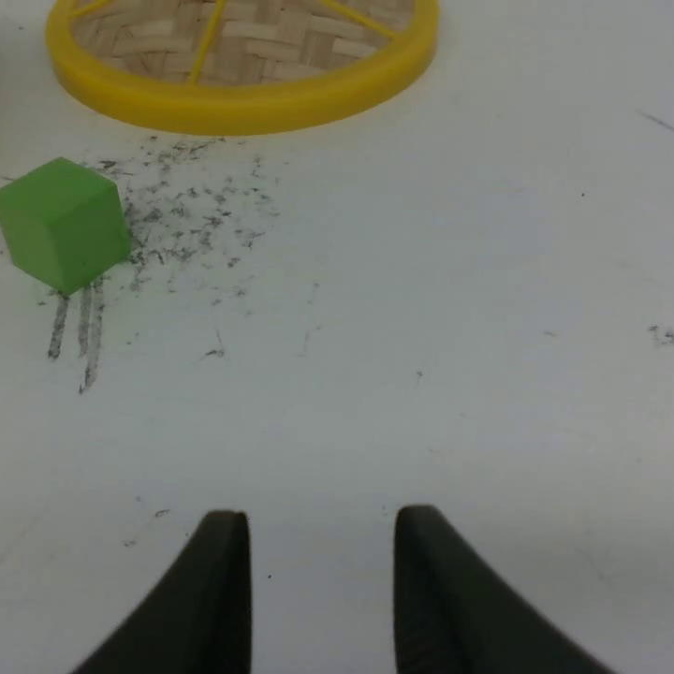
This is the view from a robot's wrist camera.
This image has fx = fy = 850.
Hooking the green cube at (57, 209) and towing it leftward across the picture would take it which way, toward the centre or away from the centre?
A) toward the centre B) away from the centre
B) away from the centre
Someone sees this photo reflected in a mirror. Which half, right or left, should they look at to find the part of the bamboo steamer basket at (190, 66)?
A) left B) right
B) right
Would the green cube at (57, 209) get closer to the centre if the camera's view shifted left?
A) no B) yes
B) yes
